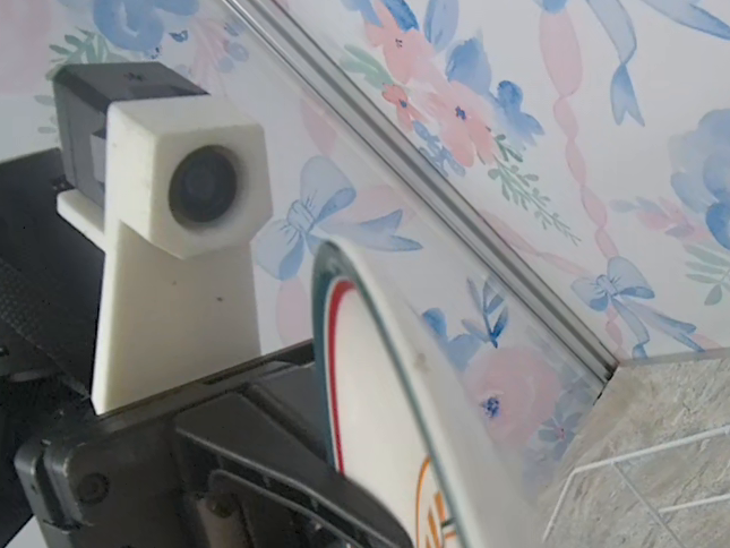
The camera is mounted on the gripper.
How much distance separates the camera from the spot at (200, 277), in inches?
9.4 in
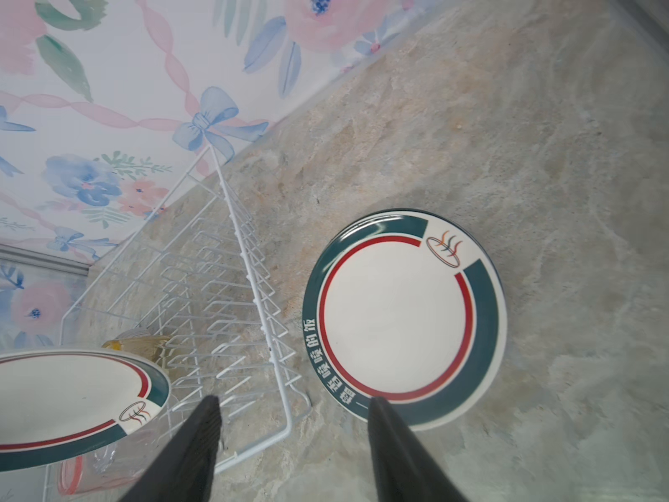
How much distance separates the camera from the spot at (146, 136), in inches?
18.3 in
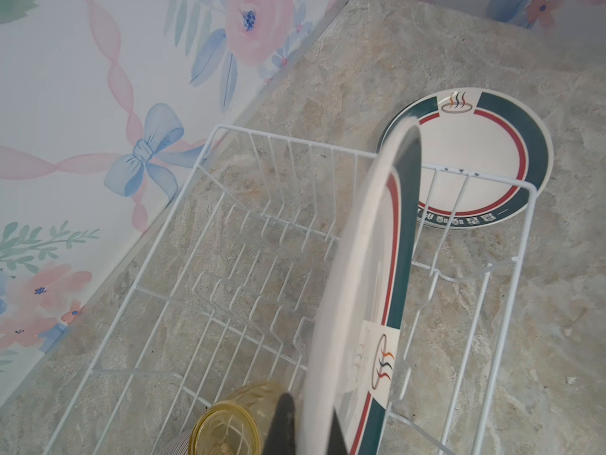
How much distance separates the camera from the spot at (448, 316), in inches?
12.5 in
